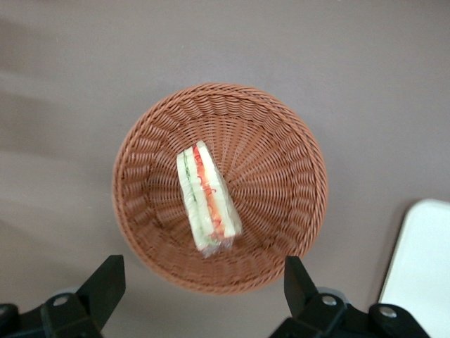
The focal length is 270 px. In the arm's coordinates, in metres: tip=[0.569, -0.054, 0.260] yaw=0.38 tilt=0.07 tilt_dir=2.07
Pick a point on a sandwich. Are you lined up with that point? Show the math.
Sandwich: at (205, 199)
Where the gripper would land: (217, 205)
Offset right in the image ≈ -0.014 m
Offset up in the image ≈ 0.006 m
Image right, in the arm's axes = (cos(yaw), sin(yaw)) = (cos(0.38), sin(0.38)) = (0.929, 0.371)
Image up, in the arm's axes = (-sin(yaw), cos(yaw)) = (-0.371, 0.929)
Move = offset right × image right + offset up × image up = -0.014 × (0.929, 0.371) + 0.006 × (-0.371, 0.929) = (-0.015, 0.000) m
New position = tip + move = (0.569, -0.054) + (-0.015, 0.000) = (0.554, -0.054) m
Distance to move = √((-0.015)² + 0.000²) = 0.015 m
Lined up (within 0.02 m)? 0.015 < 0.02, so yes
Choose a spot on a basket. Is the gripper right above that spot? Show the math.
Basket: at (281, 162)
Where the gripper would land: (217, 205)
Offset right in the image ≈ 0.092 m
Offset up in the image ≈ 0.044 m
Image right, in the arm's axes = (cos(yaw), sin(yaw)) = (cos(0.38), sin(0.38)) = (0.929, 0.371)
Image up, in the arm's axes = (-sin(yaw), cos(yaw)) = (-0.371, 0.929)
Move = offset right × image right + offset up × image up = 0.092 × (0.929, 0.371) + 0.044 × (-0.371, 0.929) = (0.069, 0.075) m
New position = tip + move = (0.569, -0.054) + (0.069, 0.075) = (0.638, 0.021) m
Distance to move = √(0.069² + 0.075²) = 0.102 m
Lined up (within 0.02 m)? 0.102 ≥ 0.02, so no
